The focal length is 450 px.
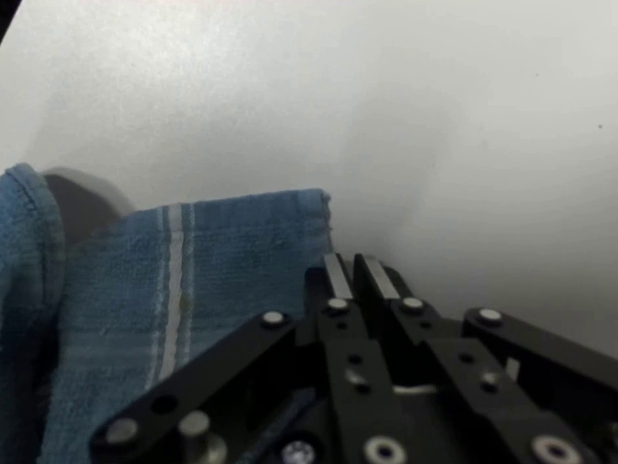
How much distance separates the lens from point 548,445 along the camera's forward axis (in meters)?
0.07

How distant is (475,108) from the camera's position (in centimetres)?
17.3

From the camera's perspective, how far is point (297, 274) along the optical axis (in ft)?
0.57

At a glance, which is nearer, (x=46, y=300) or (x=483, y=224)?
(x=46, y=300)

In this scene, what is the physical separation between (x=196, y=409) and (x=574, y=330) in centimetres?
15.7

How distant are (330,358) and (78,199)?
0.14m

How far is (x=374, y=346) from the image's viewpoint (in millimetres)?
102

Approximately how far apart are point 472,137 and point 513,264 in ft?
0.17

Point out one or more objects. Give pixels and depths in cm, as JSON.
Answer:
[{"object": "table", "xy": [536, 126], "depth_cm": 17.4}, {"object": "blue cloth", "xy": [241, 257], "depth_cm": 17.4}]

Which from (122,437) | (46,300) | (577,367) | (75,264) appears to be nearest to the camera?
(122,437)

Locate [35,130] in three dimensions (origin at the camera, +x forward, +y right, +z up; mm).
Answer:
(176, -114, 42)

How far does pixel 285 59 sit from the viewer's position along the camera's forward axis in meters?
0.17

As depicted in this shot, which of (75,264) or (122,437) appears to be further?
(75,264)

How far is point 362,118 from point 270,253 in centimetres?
6.3

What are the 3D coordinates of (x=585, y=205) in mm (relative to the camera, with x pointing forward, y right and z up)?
(177, 101, 10)

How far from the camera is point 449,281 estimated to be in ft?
0.60

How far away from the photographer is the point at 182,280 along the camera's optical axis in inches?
6.73

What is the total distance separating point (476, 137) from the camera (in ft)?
0.57
